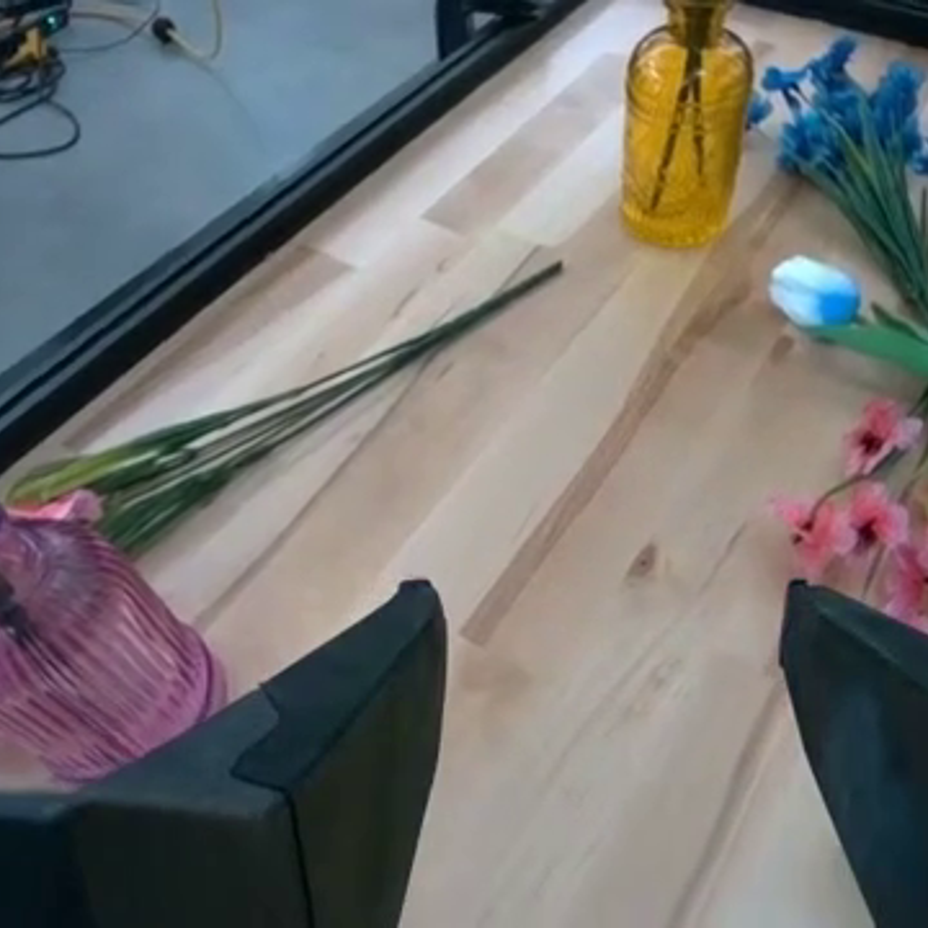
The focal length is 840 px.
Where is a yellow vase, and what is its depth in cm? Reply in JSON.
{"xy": [694, 63], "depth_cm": 40.4}
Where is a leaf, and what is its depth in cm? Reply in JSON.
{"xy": [893, 346], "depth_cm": 39.3}
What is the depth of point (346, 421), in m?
0.41
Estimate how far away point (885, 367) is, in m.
0.41
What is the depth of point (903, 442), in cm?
35.8
